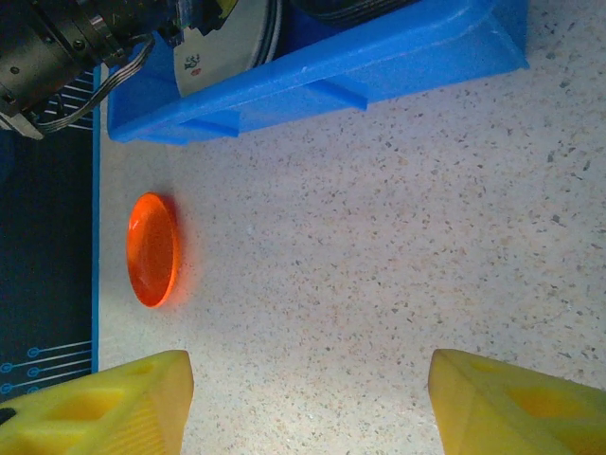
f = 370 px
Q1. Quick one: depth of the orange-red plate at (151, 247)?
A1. 50.8 cm.

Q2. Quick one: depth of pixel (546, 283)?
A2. 18.9 cm.

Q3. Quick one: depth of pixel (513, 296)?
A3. 20.0 cm.

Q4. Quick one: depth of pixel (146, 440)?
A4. 6.9 cm.

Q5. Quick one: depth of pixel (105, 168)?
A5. 66.1 cm.

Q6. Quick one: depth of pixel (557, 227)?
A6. 18.6 cm.

